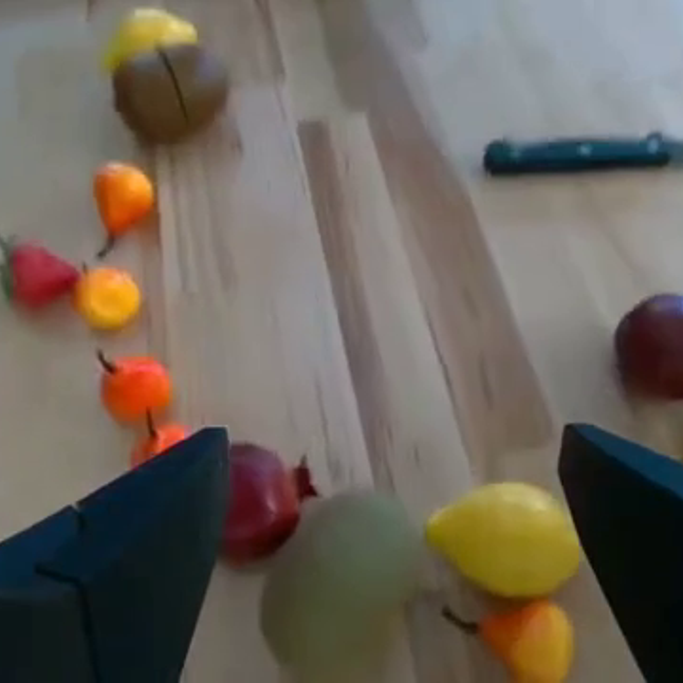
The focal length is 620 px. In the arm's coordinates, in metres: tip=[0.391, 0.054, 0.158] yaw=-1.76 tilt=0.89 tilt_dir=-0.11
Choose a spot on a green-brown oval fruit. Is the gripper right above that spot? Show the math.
Green-brown oval fruit: at (342, 581)
Spot straight below the gripper: (410, 575)
Offset right in the picture: about -0.025 m
Offset up in the picture: about -0.004 m
Picture right, in the arm's axes = (cos(yaw), sin(yaw)) = (cos(-1.76), sin(-1.76)) = (-0.188, -0.982)
Picture up, in the arm's axes = (-sin(yaw), cos(yaw)) = (0.982, -0.188)
Move = offset right * picture right + offset up * picture up = -0.025 * (-0.188, -0.982) + (-0.004) * (0.982, -0.188) = (0.001, 0.025) m
Target = tip + move = (0.391, 0.054) + (0.001, 0.025) = (0.392, 0.079) m
Length of the move = sqrt(0.001^2 + 0.025^2) = 0.025 m
Lined up (within 0.02 m)? 0.025 >= 0.02, so no
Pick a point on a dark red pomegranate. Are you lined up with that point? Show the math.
Dark red pomegranate: at (670, 334)
Spot straight below the gripper: (410, 575)
Offset right in the picture: about 0.117 m
Offset up in the picture: about 0.098 m
Picture right, in the arm's axes = (cos(yaw), sin(yaw)) = (cos(-1.76), sin(-1.76)) = (-0.188, -0.982)
Picture up, in the arm's axes = (-sin(yaw), cos(yaw)) = (0.982, -0.188)
Move = offset right * picture right + offset up * picture up = 0.117 * (-0.188, -0.982) + 0.098 * (0.982, -0.188) = (0.074, -0.133) m
Target = tip + move = (0.391, 0.054) + (0.074, -0.133) = (0.465, -0.079) m
Length of the move = sqrt(0.074^2 + (-0.133)^2) = 0.152 m
Lined up (within 0.02 m)? 0.152 >= 0.02, so no
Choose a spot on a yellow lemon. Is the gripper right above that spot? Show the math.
Yellow lemon: at (152, 29)
Spot straight below the gripper: (410, 575)
Offset right in the picture: about -0.140 m
Offset up in the picture: about 0.304 m
Picture right, in the arm's axes = (cos(yaw), sin(yaw)) = (cos(-1.76), sin(-1.76)) = (-0.188, -0.982)
Picture up, in the arm's axes = (-sin(yaw), cos(yaw)) = (0.982, -0.188)
Move = offset right * picture right + offset up * picture up = -0.140 * (-0.188, -0.982) + 0.304 * (0.982, -0.188) = (0.325, 0.080) m
Target = tip + move = (0.391, 0.054) + (0.325, 0.080) = (0.716, 0.134) m
Length of the move = sqrt(0.325^2 + 0.080^2) = 0.335 m
Lined up (within 0.02 m)? 0.335 >= 0.02, so no
